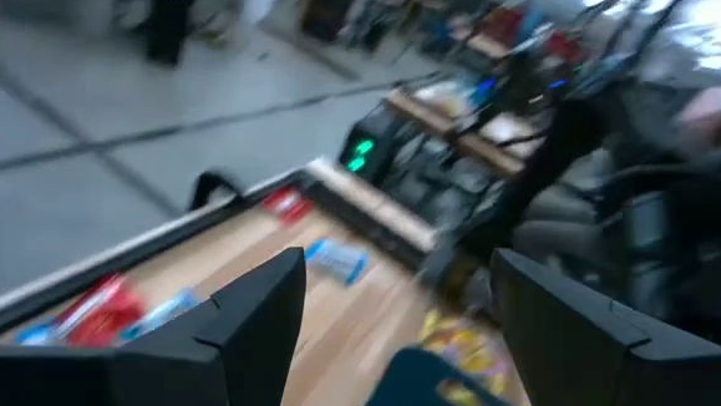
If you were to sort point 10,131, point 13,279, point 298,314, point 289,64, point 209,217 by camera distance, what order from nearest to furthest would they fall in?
point 298,314 → point 209,217 → point 13,279 → point 10,131 → point 289,64

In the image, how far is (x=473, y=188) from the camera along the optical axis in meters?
3.045

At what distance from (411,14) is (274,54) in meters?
2.222

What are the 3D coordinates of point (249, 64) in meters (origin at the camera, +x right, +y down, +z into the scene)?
(-1.114, -1.397, 4.046)

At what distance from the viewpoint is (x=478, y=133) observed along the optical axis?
1841mm

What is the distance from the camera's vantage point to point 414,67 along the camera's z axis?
20.215 feet

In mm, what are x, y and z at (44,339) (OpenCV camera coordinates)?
(-312, 134, 399)

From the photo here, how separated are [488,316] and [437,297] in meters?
0.097

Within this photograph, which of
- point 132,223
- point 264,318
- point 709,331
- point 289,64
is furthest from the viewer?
point 289,64

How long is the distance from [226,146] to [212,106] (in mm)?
568

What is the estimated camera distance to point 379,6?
5649mm

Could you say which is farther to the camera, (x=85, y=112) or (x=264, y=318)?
(x=85, y=112)

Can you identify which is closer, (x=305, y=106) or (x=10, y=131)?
(x=10, y=131)

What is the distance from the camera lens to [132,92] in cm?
270.2

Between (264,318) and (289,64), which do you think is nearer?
(264,318)

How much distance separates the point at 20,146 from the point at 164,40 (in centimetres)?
163.6

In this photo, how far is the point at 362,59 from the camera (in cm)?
605.5

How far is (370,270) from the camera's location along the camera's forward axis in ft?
2.377

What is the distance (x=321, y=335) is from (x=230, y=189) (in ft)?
0.967

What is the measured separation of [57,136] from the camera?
2031 millimetres

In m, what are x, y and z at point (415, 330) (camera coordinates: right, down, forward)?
(0.088, 0.205, 0.648)

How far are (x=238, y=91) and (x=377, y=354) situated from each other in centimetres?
323.6

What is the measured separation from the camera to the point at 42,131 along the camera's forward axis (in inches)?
79.63
